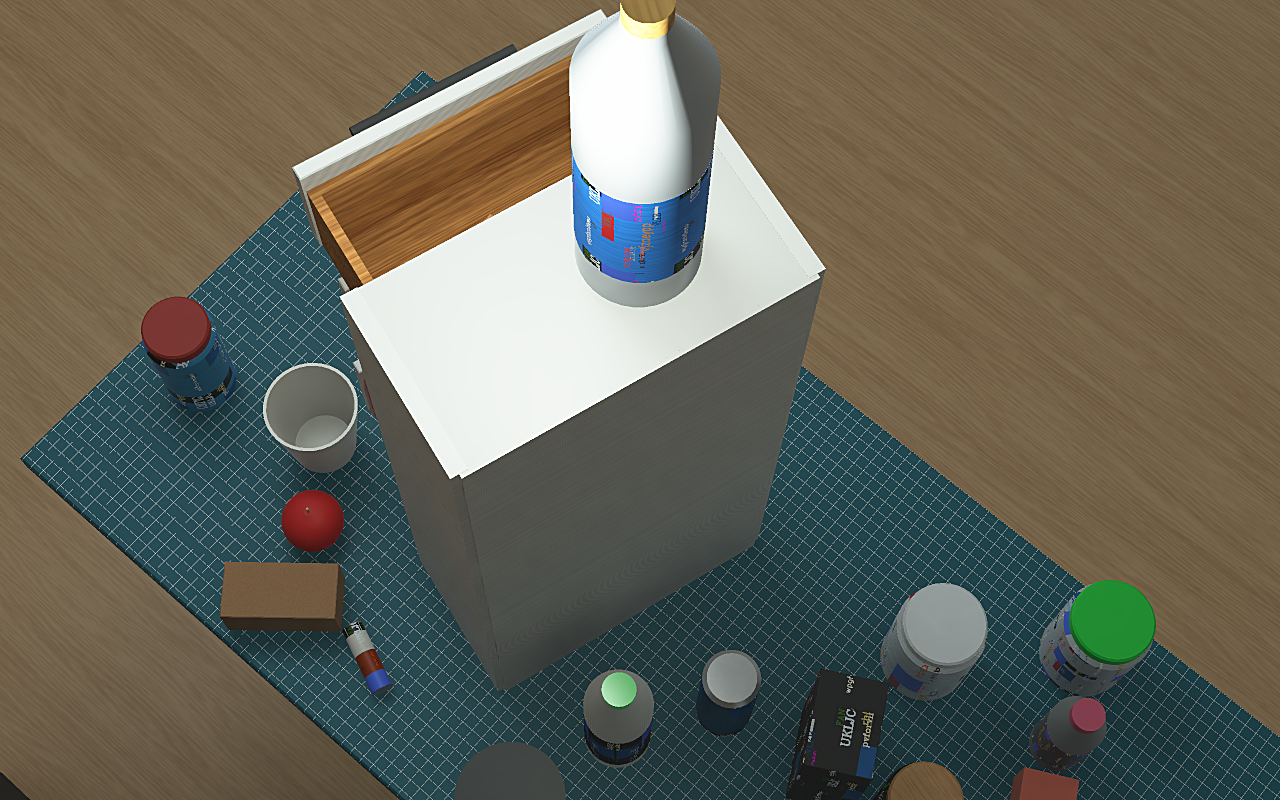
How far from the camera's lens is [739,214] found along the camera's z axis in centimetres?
135.6

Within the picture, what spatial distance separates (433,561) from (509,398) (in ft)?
1.640

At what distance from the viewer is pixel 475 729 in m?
1.856

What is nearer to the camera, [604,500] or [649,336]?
[649,336]

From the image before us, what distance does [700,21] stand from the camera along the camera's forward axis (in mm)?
2899

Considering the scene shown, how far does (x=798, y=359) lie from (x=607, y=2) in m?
1.547

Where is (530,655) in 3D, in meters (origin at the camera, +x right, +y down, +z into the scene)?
(-0.101, 0.236, 1.803)

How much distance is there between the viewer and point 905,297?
2743mm

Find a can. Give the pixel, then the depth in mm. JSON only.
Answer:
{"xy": [727, 692], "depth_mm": 1737}

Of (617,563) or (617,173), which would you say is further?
(617,563)

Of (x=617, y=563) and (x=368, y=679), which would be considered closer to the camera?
(x=617, y=563)

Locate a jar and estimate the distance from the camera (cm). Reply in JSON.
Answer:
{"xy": [188, 354], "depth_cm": 184.0}

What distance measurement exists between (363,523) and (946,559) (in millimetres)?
576

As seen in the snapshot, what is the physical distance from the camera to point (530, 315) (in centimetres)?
132.6

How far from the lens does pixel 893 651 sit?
5.935 feet

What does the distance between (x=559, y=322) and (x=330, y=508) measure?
24.71 inches

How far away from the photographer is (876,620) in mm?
1902

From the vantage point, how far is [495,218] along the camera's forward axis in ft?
4.435

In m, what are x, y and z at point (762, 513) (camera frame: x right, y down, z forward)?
(0.116, 0.107, 1.850)
